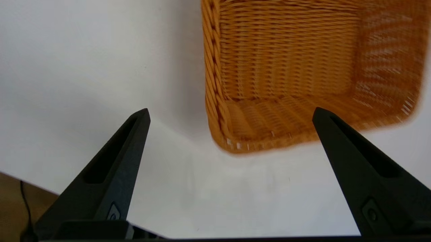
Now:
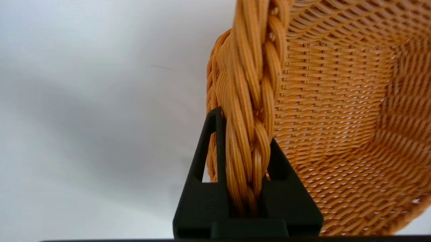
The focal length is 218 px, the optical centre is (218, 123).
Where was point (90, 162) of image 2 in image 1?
[183, 112]
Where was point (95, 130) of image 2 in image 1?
[190, 87]
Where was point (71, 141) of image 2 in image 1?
[174, 93]
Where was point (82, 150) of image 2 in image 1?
[180, 101]
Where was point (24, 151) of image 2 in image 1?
[145, 95]
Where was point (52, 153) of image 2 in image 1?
[161, 100]
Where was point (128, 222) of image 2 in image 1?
[202, 169]
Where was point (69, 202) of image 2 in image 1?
[165, 142]
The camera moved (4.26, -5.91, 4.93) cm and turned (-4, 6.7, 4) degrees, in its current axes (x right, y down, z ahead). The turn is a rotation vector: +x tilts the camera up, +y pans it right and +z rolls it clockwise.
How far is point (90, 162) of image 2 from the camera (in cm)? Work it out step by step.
Same point in image 1: (183, 112)
Lens distortion: small
Without the rotation = (183, 112) rotated by (4, -6.7, -4) degrees = (155, 100)
Parallax in x = 155 - 90 = 65 px
Pixels from centre = 155 - 218 = -63 px
Depth = (focal length * move right - pixels from centre * move ahead) / parallax = (218 * 4.26 - (-63) * 4.93) / 65 = (928.68 - (-310.59)) / 65 = 1239.27 / 65 = 19.1 cm
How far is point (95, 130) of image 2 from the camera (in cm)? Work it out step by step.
Same point in image 1: (190, 87)
Lens distortion: small
Without the rotation = (190, 87) rotated by (4, -6.7, -4) degrees = (160, 73)
Parallax in x = 160 - 95 = 65 px
Pixels from centre = 160 - 218 = -58 px
Depth = (focal length * move right - pixels from centre * move ahead) / parallax = (218 * 4.26 - (-58) * 4.93) / 65 = (928.68 - (-285.94)) / 65 = 1214.62 / 65 = 18.7 cm
